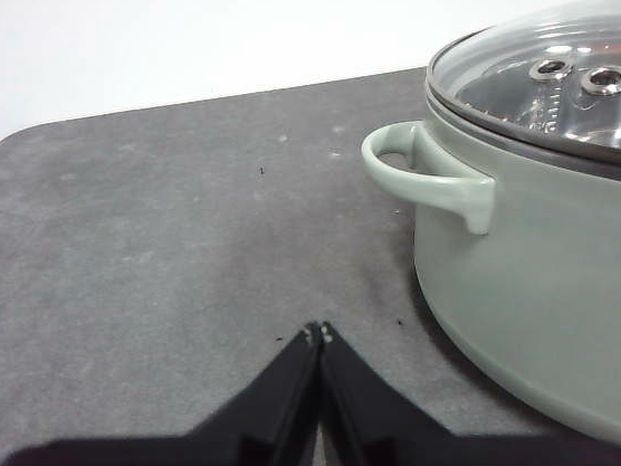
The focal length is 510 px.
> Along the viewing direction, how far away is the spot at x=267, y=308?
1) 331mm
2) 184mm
1)
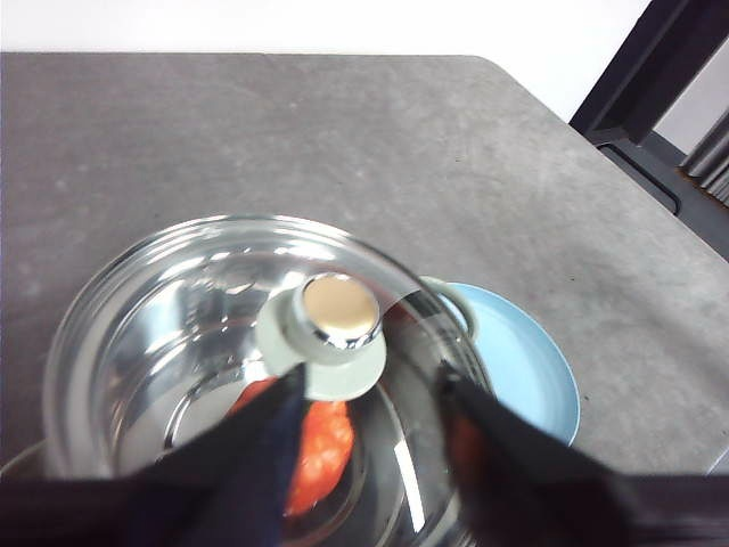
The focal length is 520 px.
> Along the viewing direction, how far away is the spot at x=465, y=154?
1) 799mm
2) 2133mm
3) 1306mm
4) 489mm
1)
